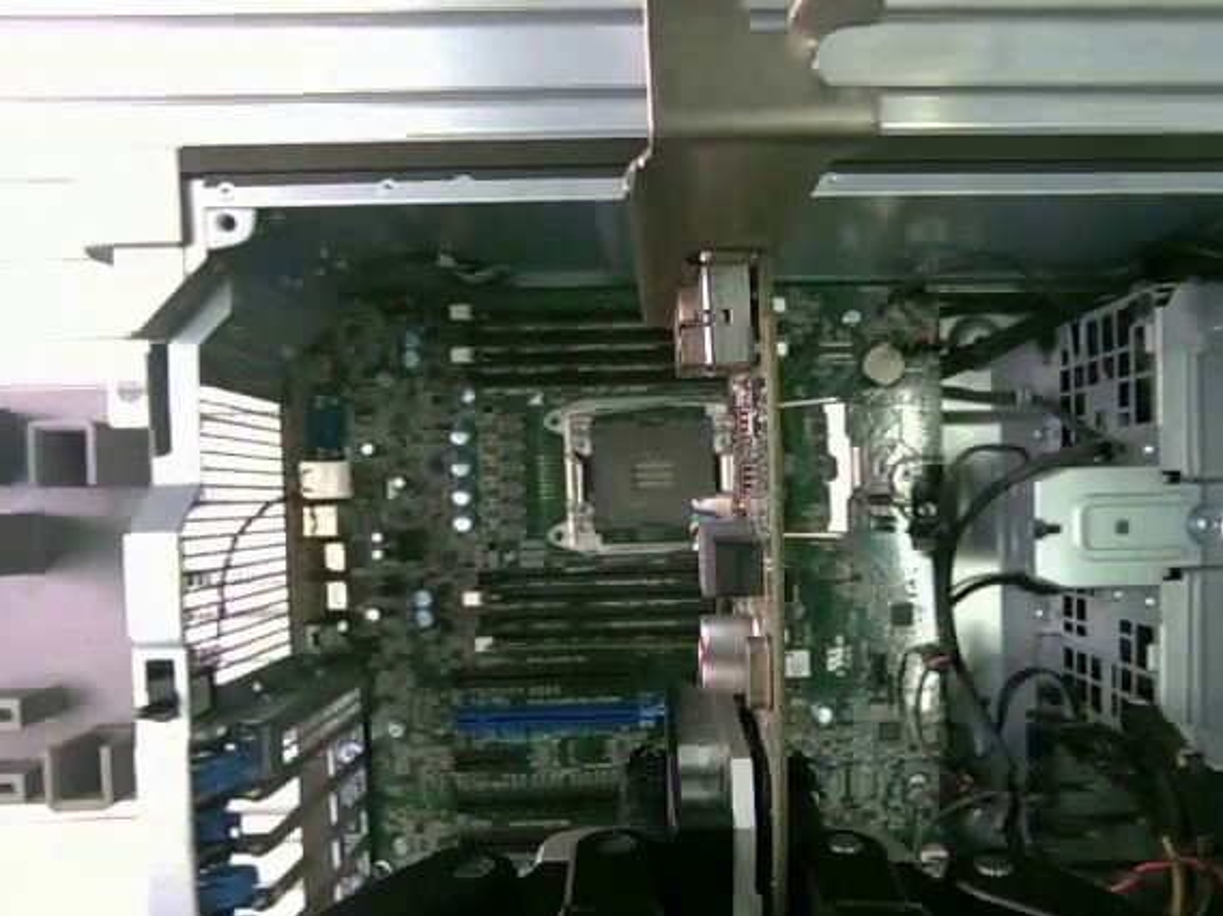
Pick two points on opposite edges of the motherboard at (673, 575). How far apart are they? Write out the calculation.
Actual span ≈ 29.4 cm
Edges: (321, 575), (929, 575)
Apparent span = 929 - 321 = 608 px
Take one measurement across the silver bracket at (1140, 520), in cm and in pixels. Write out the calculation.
Actual span ≈ 4.8 cm
Edges: (1140, 467), (1140, 585)
Apparent span = 585 - 467 = 118 px
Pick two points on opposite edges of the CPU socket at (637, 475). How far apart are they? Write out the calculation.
Actual span ≈ 7.5 cm
Edges: (637, 398), (637, 553)
Apparent span = 553 - 398 = 155 px
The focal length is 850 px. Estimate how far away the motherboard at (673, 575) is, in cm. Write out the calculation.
Distance from the camera = focal length * actual span / apparent span = 850 * 29.4 / 608 = 41.1 cm
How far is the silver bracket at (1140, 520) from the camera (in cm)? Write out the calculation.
Distance from the camera = focal length * actual span / apparent span = 850 * 4.8 / 118 = 34.6 cm
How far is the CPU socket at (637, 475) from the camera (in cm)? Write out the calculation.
Distance from the camera = focal length * actual span / apparent span = 850 * 7.5 / 155 = 41.1 cm
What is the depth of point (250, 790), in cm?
30.5
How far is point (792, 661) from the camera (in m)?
0.418
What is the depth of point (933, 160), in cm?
26.3
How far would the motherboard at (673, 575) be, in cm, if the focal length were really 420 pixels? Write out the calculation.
Distance from the camera = focal length * actual span / apparent span = 420 * 29.4 / 608 = 20.3 cm
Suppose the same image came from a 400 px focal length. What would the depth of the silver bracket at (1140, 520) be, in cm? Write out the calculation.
Distance from the camera = focal length * actual span / apparent span = 400 * 4.8 / 118 = 16.3 cm
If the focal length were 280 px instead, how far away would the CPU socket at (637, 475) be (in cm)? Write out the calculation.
Distance from the camera = focal length * actual span / apparent span = 280 * 7.5 / 155 = 13.5 cm
